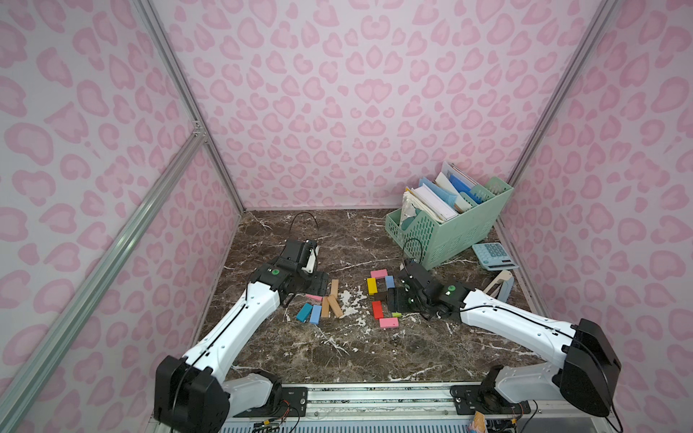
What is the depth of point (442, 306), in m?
0.57
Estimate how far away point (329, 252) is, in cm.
108.6
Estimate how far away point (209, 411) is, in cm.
40.1
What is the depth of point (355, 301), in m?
0.95
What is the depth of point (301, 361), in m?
0.82
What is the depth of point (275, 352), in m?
0.84
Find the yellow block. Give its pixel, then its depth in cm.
(372, 289), 96.6 cm
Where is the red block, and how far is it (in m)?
(377, 306), 0.924 m
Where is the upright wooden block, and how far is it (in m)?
(335, 281), 0.986 m
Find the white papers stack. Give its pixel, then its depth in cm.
(416, 198), 89.7 cm
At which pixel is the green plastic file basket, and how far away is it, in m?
(434, 244), 0.876 m
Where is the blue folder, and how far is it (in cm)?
(460, 185), 99.8 cm
